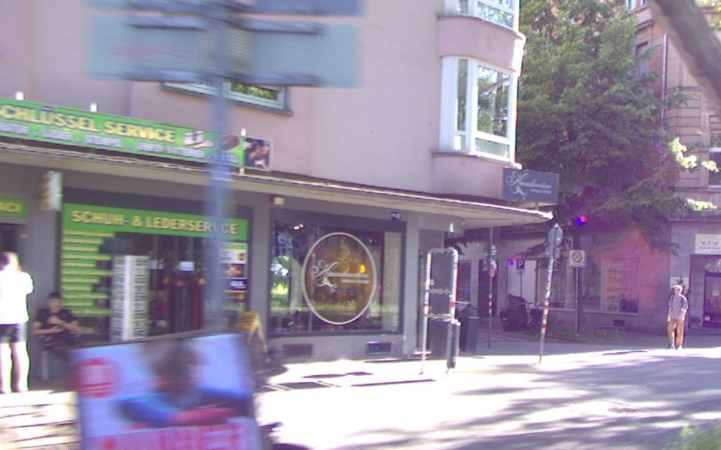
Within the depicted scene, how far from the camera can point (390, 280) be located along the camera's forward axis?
51.6 ft

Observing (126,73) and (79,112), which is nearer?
(126,73)

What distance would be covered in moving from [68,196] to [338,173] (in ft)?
15.8

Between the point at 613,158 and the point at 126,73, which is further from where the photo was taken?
the point at 613,158

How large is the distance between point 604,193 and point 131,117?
1668 centimetres

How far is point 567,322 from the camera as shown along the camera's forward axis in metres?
29.0

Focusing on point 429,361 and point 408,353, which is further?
point 408,353

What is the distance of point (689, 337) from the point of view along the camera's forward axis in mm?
23880

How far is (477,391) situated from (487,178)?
613 cm

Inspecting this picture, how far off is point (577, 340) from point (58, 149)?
53.7 ft

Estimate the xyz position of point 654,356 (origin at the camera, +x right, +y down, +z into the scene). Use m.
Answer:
(6.93, 2.96, 16.78)

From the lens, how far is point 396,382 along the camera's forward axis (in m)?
11.5

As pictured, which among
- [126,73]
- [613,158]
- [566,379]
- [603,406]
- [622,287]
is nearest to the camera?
[126,73]

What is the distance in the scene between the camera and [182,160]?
12.6 metres

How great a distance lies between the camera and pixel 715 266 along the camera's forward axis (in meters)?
30.8

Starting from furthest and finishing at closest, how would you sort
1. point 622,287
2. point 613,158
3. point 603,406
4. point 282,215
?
point 622,287 → point 613,158 → point 282,215 → point 603,406

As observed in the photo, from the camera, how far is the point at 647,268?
27.6 metres

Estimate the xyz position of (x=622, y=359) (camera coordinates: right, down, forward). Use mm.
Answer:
(5919, 2902, 16107)

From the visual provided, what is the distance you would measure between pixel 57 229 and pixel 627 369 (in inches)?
410

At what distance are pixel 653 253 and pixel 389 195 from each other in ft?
56.9

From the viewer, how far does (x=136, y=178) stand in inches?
481

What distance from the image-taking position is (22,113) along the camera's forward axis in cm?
1079

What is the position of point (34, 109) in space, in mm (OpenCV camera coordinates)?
(-4401, -1481, 10867)
